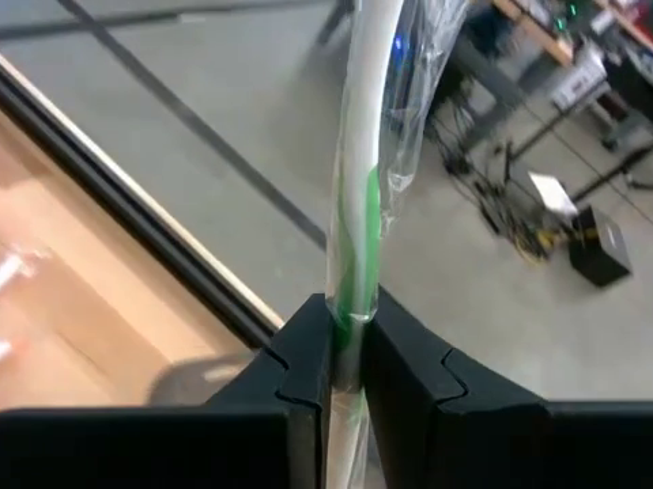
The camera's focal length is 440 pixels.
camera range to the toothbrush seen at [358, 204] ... 0.07 m
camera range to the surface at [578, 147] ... 3.80 m
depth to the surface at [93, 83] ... 1.58 m
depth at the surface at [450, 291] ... 2.03 m
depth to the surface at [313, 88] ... 2.42 m
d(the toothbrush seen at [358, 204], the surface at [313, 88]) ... 2.49 m
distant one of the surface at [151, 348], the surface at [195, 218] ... the surface at [195, 218]
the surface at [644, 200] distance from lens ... 4.10 m
